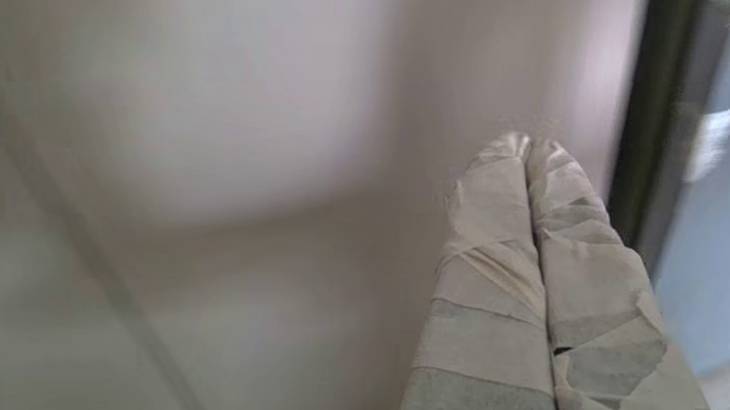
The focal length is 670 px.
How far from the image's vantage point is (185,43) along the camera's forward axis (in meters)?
0.48

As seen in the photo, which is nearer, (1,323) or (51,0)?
(51,0)

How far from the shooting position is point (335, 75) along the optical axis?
0.54 m

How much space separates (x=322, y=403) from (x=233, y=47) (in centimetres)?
55.7

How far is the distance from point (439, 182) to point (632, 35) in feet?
0.76

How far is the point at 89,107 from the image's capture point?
19.52 inches

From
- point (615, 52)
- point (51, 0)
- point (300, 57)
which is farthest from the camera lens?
point (615, 52)

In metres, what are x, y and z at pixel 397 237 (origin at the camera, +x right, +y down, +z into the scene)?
(0.034, 0.032, 0.705)

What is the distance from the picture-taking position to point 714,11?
0.54 m

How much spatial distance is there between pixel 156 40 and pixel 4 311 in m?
0.29

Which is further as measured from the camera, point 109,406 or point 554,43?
point 109,406

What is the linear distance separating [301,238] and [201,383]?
0.24 meters

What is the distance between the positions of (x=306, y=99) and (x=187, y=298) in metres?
0.25

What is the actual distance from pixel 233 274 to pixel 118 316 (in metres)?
0.11

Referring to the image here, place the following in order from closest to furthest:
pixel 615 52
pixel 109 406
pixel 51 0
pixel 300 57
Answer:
pixel 51 0 → pixel 300 57 → pixel 615 52 → pixel 109 406

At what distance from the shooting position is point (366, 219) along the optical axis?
0.67 m

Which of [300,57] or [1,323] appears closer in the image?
[300,57]

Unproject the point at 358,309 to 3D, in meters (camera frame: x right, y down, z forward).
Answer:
(-0.006, 0.117, 0.775)

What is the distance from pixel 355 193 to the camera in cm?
63.9

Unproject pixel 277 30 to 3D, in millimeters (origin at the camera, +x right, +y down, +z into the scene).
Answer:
(-61, -126, 493)

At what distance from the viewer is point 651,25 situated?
63.2 cm

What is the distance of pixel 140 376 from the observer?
739 millimetres

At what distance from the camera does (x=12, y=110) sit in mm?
482
